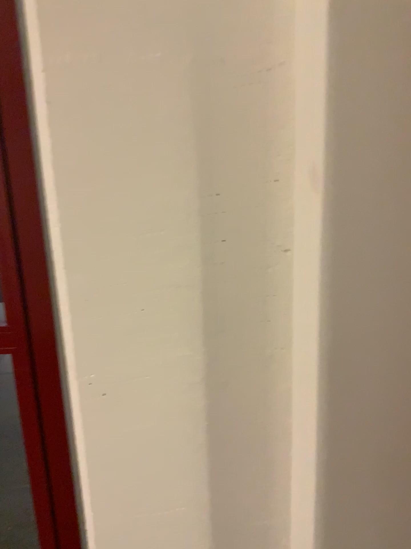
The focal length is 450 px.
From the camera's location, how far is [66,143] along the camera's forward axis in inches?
27.4

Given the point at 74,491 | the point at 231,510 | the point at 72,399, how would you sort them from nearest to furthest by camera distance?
the point at 72,399 → the point at 231,510 → the point at 74,491

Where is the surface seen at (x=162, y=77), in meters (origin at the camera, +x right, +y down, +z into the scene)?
(-0.06, -0.29, 0.69)

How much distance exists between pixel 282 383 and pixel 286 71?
547mm

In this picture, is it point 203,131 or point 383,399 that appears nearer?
point 203,131

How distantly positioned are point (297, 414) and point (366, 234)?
0.35 metres

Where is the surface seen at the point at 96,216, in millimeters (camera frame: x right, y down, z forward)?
(-174, -83, 728)

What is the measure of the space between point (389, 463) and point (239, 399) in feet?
0.94

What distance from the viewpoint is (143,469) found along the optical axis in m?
0.85

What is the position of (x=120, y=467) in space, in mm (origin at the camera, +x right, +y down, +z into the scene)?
(-156, 366, 836)

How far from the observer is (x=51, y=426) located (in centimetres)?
145

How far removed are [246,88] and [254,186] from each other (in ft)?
0.51

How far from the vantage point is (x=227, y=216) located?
2.50ft

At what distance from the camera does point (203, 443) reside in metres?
0.86

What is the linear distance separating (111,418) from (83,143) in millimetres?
472

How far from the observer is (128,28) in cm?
67

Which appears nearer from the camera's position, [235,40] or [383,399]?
[235,40]

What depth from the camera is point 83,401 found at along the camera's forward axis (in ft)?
2.63

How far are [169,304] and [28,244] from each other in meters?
0.71

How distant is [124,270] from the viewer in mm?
754

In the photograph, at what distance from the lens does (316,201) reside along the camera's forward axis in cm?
72

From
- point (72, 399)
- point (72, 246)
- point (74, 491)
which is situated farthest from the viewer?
point (74, 491)

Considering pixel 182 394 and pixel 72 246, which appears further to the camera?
pixel 182 394
